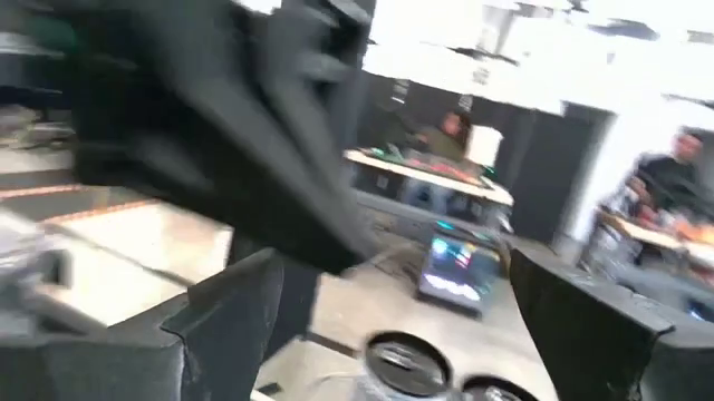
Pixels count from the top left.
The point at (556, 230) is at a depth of 3909 mm.
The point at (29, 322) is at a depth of 364 mm.
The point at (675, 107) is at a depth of 3428 mm.
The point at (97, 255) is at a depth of 2045 mm.
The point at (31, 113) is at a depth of 96 mm.
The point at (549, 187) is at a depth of 3848 mm.
